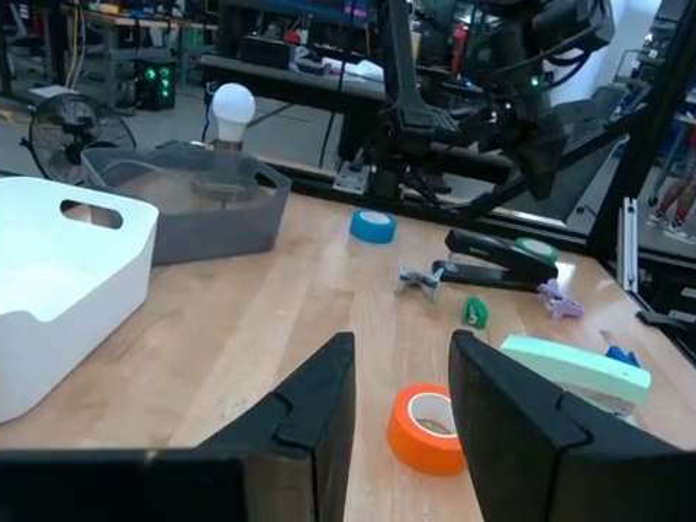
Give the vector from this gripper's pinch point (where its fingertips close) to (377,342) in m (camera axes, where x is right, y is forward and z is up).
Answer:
(0.015, 0.315, -0.054)

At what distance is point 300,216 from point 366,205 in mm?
133

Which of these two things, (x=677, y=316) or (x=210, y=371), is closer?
(x=210, y=371)

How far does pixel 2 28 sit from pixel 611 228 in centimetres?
466.8

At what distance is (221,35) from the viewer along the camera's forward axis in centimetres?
104.7

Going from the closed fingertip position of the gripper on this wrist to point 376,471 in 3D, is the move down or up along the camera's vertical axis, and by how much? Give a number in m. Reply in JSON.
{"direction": "down", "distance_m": 0.113}

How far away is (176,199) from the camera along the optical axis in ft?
2.063

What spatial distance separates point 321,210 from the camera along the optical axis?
70.2 cm

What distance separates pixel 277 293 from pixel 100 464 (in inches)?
17.18

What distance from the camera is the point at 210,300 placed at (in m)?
0.436

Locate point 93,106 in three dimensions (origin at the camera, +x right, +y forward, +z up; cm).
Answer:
(-131.1, 243.1, 79.5)

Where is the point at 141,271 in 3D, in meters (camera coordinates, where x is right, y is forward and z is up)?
(-0.168, 0.384, -0.009)

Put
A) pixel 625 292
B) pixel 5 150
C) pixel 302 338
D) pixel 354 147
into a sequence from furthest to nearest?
1. pixel 5 150
2. pixel 354 147
3. pixel 625 292
4. pixel 302 338

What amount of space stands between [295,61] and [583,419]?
1.147 m

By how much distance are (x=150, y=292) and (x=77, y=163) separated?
7.654ft

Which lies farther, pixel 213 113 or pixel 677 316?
pixel 677 316

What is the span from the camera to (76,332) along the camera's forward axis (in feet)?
1.019

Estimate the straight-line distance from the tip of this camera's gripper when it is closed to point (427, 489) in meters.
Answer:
0.220

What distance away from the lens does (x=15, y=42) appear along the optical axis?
3.946 meters

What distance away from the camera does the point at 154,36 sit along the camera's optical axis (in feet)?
15.292

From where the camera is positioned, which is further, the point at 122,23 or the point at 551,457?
the point at 122,23

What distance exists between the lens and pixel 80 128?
7.678 ft

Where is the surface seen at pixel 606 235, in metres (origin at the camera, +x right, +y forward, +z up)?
(0.409, 0.731, 0.040)

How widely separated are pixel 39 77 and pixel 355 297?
4.661 m

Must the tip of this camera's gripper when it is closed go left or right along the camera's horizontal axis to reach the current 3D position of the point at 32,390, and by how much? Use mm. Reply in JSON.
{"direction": "left", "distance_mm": 201}

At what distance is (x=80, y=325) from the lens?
31.4 centimetres

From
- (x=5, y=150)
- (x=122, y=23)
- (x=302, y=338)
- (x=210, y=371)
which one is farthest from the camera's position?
(x=122, y=23)
